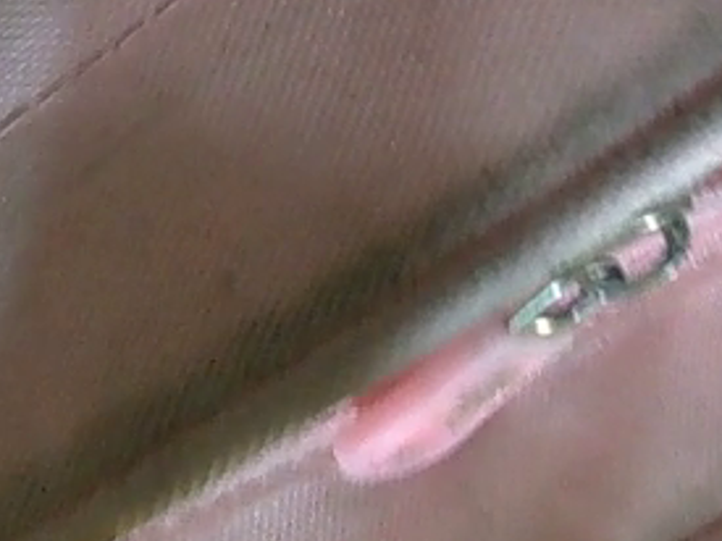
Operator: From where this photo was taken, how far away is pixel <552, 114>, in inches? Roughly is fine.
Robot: 4 in
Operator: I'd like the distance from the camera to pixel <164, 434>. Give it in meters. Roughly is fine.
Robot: 0.10 m
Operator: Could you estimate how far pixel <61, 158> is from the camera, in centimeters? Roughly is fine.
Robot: 10 cm
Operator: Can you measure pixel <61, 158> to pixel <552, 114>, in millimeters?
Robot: 46 mm
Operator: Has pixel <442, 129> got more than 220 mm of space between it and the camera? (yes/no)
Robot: no
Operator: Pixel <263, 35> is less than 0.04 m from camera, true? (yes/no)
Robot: no
